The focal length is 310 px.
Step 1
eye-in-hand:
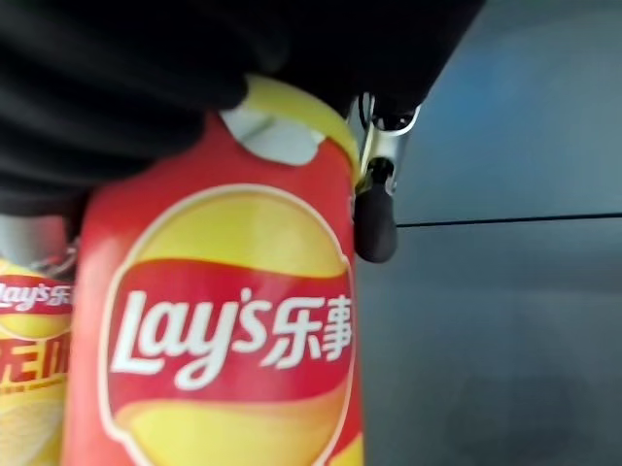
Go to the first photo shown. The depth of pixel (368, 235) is 10.3 cm.
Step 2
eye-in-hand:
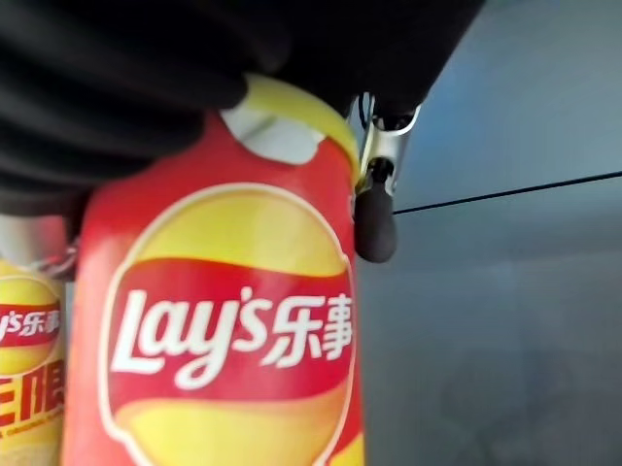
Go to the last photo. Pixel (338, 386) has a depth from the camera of 6.1 cm.
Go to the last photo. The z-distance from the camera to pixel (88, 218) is 6.1 cm.
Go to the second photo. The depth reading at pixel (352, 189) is 7.4 cm.
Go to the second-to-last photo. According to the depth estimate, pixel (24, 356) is 9.6 cm from the camera.
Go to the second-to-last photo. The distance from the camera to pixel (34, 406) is 9.4 cm.
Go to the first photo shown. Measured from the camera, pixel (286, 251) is 5.8 cm away.
